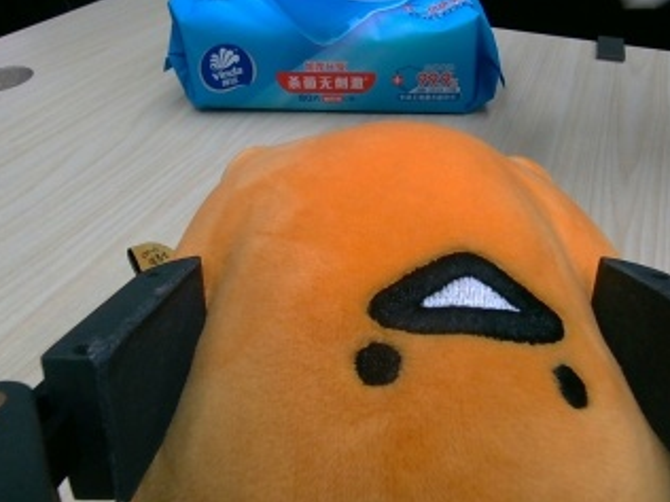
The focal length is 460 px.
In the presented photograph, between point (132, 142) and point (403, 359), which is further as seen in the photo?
point (132, 142)

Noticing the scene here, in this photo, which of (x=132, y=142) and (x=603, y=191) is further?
(x=132, y=142)

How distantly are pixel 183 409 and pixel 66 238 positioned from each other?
18.9 centimetres

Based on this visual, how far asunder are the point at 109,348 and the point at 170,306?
1.5 cm

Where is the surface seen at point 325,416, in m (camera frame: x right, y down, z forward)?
(-0.001, 0.024, 0.066)

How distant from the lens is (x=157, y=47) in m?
0.41

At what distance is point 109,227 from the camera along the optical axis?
0.24 m

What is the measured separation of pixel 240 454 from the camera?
68 millimetres

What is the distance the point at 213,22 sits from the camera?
0.902 ft

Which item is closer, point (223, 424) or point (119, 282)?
point (223, 424)

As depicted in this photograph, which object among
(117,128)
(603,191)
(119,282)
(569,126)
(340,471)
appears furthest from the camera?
(117,128)

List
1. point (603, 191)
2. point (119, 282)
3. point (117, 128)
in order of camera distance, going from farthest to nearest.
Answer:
point (117, 128) > point (603, 191) > point (119, 282)

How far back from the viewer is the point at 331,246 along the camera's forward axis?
0.08m

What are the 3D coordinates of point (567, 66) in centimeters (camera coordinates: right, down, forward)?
(17.9, -14.3, 34.5)

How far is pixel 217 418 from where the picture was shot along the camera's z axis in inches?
2.83

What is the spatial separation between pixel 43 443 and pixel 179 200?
208 millimetres

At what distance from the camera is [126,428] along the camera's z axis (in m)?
0.07

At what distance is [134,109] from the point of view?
0.33 meters

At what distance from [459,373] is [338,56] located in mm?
250

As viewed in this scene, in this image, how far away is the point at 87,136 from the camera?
30.0cm

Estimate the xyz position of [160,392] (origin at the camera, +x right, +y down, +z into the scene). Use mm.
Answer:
(-28, 22, 74)

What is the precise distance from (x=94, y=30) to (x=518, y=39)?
1.283 feet

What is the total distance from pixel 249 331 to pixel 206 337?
0.040 ft
